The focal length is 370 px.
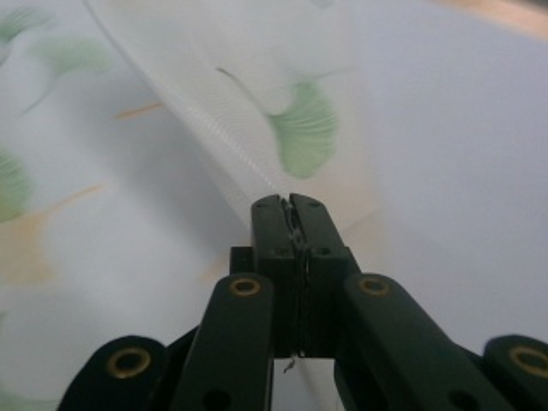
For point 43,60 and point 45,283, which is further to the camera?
point 43,60

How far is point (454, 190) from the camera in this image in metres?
0.206

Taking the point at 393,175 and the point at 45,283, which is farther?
the point at 393,175

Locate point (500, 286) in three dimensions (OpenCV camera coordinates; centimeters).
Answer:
(10.8, 3.9, 18.3)

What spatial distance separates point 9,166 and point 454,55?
0.920ft

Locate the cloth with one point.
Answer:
(233, 110)

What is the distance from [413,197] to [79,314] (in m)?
0.175

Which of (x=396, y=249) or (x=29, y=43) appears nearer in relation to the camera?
(x=396, y=249)

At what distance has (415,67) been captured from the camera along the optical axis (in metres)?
0.246

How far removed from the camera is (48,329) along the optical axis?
0.517 feet

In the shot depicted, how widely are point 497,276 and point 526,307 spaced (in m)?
0.017

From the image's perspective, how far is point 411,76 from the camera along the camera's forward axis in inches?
9.53

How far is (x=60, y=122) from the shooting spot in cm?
20.7

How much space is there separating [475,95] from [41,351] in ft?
0.900

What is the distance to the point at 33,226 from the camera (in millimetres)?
178

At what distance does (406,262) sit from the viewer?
0.610 ft

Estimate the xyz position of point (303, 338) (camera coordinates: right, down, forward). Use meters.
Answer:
(0.006, 0.029, 0.083)

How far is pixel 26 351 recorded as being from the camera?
6.02 inches
